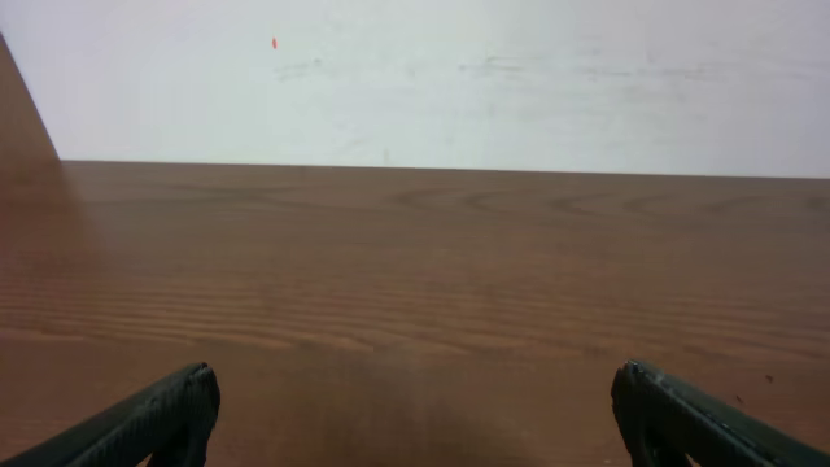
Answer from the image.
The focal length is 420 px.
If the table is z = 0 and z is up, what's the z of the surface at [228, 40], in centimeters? 16.5 cm
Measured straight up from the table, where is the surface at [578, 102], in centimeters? 10.2 cm
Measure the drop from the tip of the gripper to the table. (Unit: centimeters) 16.3 cm
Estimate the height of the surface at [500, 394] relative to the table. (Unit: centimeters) 0.0 cm
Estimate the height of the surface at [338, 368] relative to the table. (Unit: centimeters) 0.0 cm
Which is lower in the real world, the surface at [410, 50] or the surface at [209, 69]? the surface at [209, 69]
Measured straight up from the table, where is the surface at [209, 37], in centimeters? 16.8 cm
